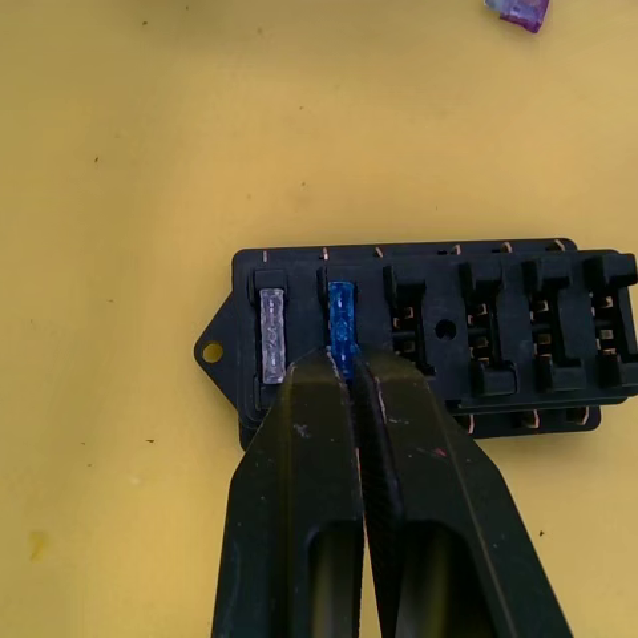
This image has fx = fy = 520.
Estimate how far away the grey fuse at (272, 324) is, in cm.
10.8
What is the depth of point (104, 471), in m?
0.125
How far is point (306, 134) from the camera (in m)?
0.148
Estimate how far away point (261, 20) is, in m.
0.151
